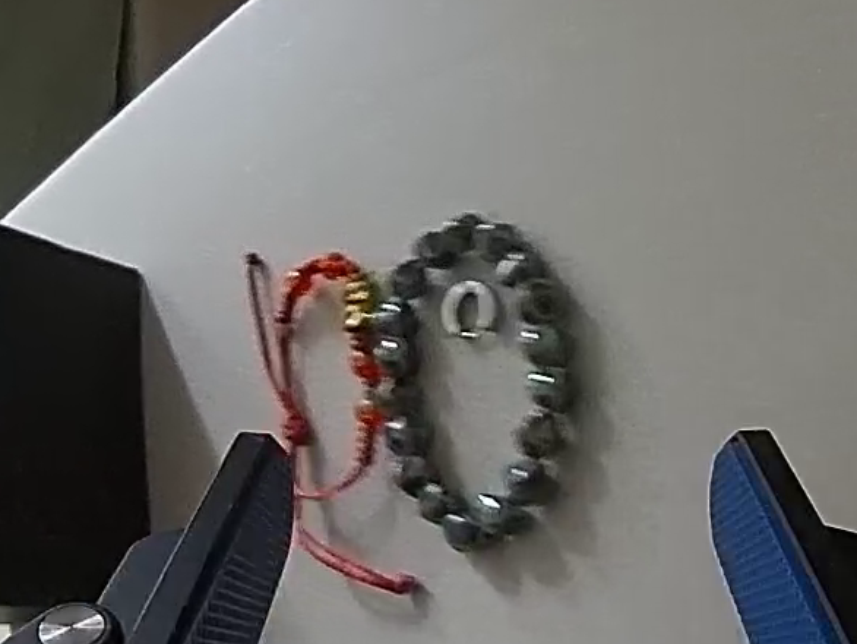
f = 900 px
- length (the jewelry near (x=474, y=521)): 2.9 in.
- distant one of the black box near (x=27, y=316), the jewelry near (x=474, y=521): The black box.
